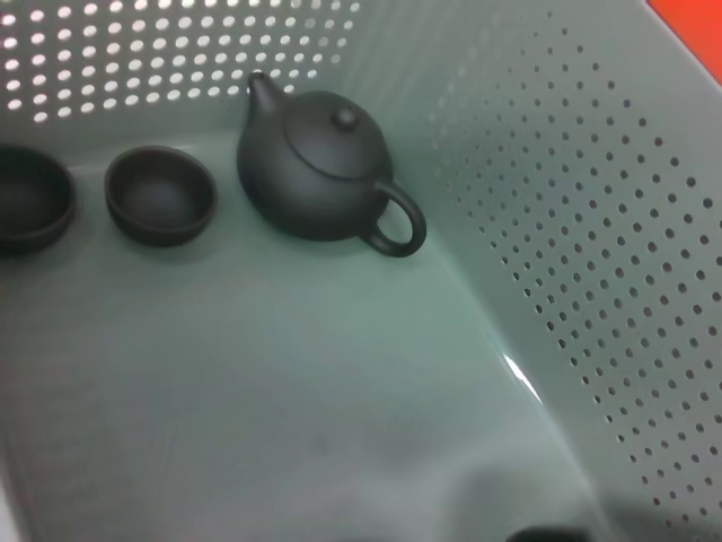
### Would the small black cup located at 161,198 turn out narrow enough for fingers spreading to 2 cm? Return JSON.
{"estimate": false}

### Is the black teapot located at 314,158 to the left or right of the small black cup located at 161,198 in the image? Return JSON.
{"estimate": "right"}

